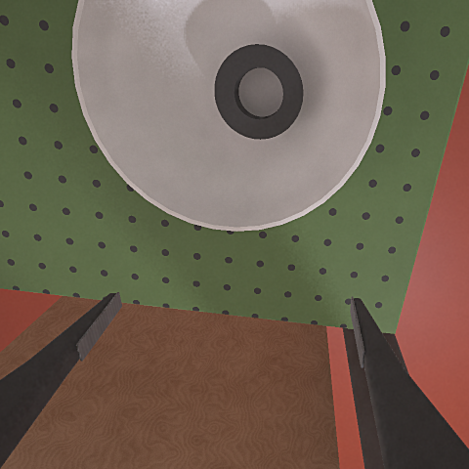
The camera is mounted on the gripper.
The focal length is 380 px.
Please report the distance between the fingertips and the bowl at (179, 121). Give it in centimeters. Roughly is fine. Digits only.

17

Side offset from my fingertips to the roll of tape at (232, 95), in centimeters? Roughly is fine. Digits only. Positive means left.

2

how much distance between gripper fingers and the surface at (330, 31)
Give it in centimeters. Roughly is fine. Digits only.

18

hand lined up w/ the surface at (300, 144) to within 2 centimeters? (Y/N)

N

